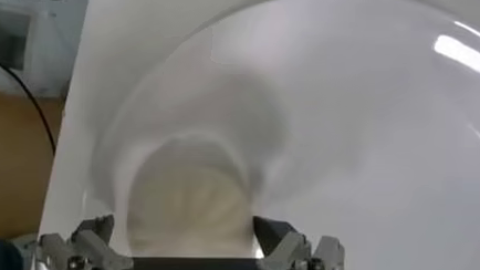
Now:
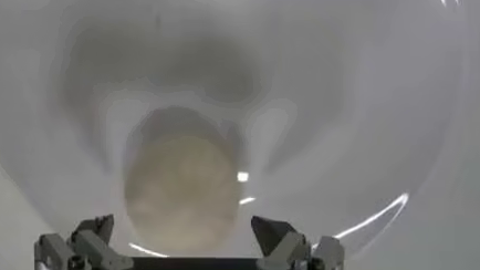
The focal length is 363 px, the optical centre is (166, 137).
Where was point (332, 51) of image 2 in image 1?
[447, 235]
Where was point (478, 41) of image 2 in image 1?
out of view
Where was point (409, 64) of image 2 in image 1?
out of view
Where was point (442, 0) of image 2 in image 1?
out of view
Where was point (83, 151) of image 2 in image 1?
out of view
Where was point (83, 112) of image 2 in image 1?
out of view
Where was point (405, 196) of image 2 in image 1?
out of view
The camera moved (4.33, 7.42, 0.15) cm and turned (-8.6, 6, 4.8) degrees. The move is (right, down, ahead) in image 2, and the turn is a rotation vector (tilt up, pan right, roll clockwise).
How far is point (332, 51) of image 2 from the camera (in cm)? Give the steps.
Same point in image 1: (447, 235)
Lens distortion: small
With the camera's turn undone = (447, 235) rotated by (8.6, -6, -4.8) degrees = (389, 154)
Shift in y = 154 - 51 = 103 px
Pixels from centre = 154 - 137 = 17 px
Depth = (focal length · move down - pixels from centre · move ahead) / shift = (363 · 7.42 - 17 · 0.15) / 103 = (2693.46 - 2.55) / 103 = 2690.91 / 103 = 26.1 cm
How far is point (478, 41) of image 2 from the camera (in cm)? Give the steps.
Same point in image 1: out of view, so can't triangulate
Estimated depth ≈ 26.2 cm
